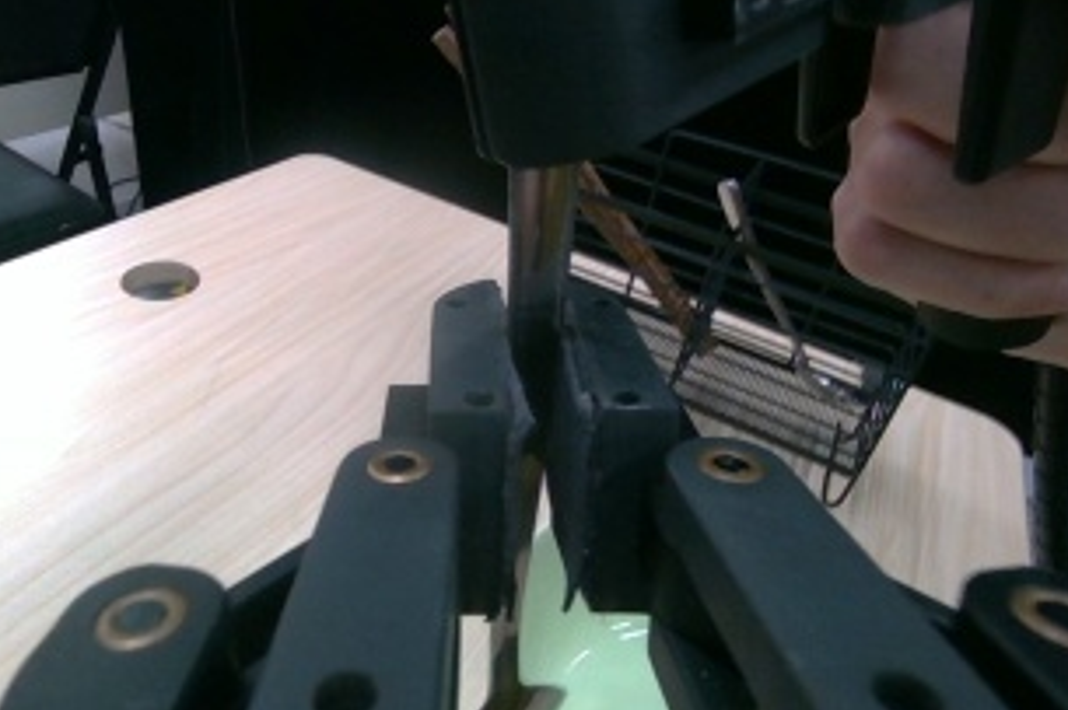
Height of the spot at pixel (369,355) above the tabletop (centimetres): 0.0
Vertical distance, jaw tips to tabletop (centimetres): 21.8
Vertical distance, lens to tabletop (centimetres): 28.3
